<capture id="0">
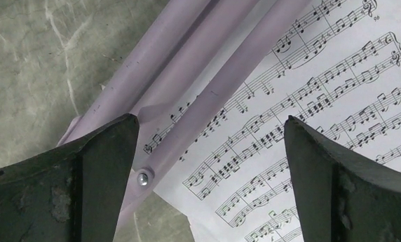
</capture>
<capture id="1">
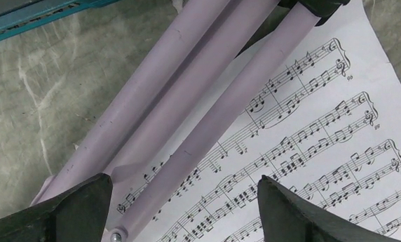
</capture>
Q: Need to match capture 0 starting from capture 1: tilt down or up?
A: down
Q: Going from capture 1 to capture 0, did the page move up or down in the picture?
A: up
